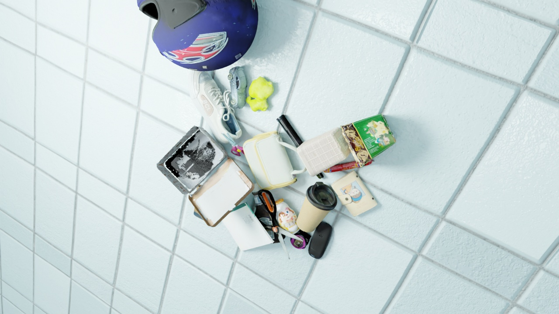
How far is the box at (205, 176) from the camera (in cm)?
117.6
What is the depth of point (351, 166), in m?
1.086
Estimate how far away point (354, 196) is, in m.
1.103
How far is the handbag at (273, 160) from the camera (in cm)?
115.0
